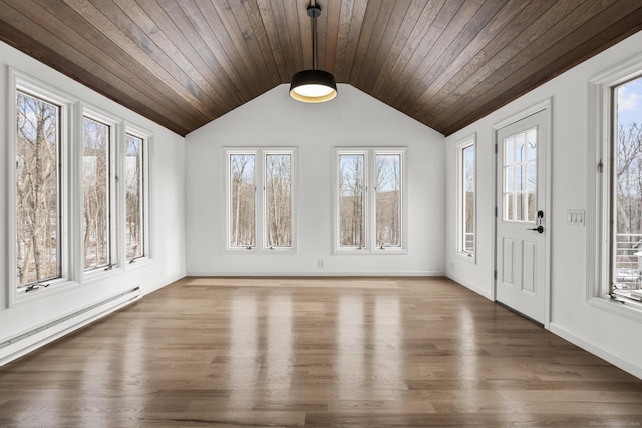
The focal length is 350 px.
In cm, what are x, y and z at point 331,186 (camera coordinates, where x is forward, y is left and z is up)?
(582, -17, 45)

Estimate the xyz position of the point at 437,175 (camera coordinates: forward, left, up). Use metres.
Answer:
(5.80, -1.93, 0.63)

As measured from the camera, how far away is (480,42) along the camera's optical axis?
3143mm

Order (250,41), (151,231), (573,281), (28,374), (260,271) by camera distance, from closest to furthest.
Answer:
(28,374) → (573,281) → (250,41) → (151,231) → (260,271)

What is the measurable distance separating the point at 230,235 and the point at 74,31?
3.68 m

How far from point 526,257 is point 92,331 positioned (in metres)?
4.39

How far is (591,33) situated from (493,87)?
1.28 metres

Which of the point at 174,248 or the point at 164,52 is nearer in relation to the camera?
the point at 164,52

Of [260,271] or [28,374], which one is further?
[260,271]

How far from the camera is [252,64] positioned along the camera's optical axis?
15.1 feet

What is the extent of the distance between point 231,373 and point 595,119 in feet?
10.9

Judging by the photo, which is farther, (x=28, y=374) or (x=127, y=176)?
(x=127, y=176)

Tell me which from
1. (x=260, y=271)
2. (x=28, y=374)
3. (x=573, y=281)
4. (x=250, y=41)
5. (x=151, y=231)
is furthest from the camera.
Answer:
(x=260, y=271)

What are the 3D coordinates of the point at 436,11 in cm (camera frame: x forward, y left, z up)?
(302, -99, 174)

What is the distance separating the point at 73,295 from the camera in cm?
334

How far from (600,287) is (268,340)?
2.72m

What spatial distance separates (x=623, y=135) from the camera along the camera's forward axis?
259 cm

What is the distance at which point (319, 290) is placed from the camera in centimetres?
488

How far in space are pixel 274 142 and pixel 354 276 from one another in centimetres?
257

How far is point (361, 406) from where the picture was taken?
6.67 ft

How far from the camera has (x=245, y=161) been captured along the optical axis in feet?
19.5

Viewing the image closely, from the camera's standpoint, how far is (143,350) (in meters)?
2.85

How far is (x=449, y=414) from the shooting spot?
77.0 inches
